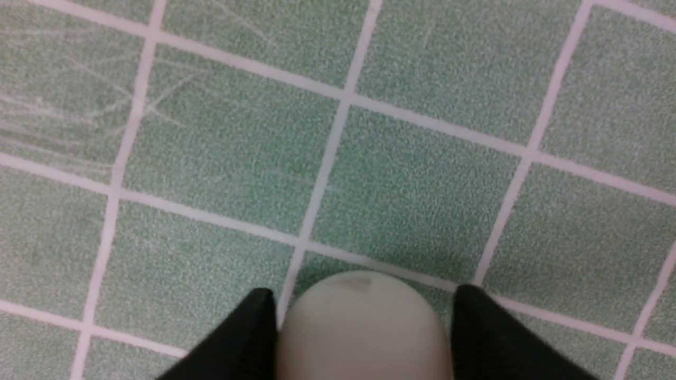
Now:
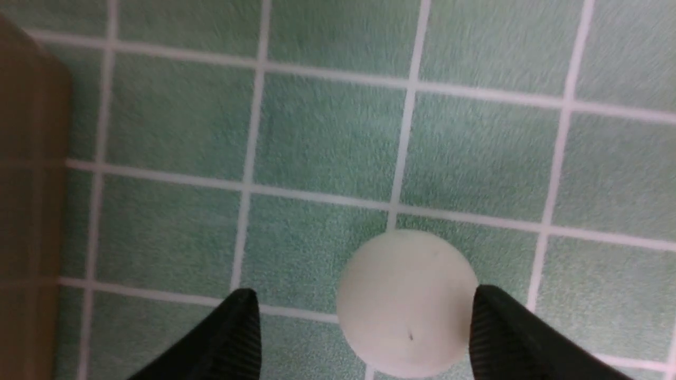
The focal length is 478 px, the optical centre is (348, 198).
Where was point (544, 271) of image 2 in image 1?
out of view
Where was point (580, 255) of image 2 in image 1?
out of view
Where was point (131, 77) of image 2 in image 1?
out of view
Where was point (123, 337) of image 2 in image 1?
out of view
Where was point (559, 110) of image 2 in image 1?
out of view
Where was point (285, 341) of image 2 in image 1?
out of view
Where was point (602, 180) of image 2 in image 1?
out of view
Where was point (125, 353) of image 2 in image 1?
out of view
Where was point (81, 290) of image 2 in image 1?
out of view
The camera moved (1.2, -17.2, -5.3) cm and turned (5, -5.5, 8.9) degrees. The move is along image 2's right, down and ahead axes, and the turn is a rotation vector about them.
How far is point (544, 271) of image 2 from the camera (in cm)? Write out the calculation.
In image 1: out of view, so can't triangulate
Estimated depth ≈ 15.6 cm
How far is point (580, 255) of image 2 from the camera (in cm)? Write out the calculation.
In image 1: out of view, so can't triangulate
Estimated depth ≈ 15.5 cm
